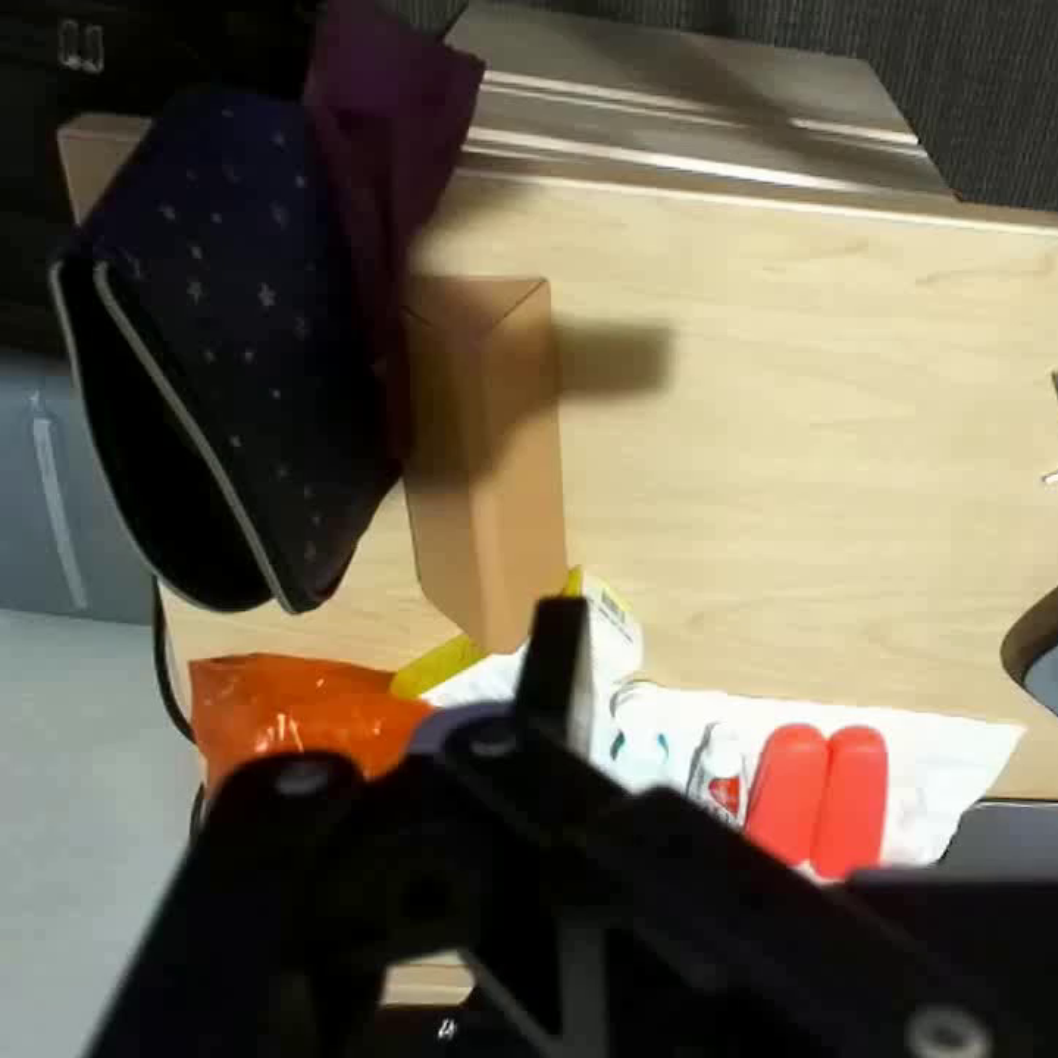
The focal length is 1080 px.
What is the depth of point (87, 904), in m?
1.063
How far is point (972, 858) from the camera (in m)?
0.683
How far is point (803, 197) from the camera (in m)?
0.445
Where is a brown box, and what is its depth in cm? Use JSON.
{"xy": [481, 343], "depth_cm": 41.5}
